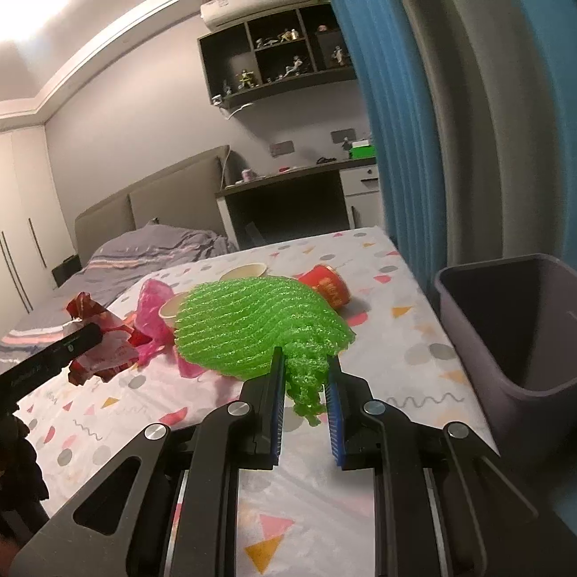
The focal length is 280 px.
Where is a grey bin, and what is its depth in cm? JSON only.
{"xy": [539, 335], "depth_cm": 33.7}
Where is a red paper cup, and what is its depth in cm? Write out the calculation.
Location: (322, 277)
Opposite edges: (310, 270), (348, 301)
Size in pixels = √((348 - 310)² + (301 - 270)²) = 49 px
True size ≈ 6.7 cm
Depth = focal length × true size / size in pixels = 280 × 6.7 / 49 = 38.3 cm
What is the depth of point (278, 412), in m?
0.08
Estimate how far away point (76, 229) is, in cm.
204.4
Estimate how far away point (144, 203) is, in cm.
185.7
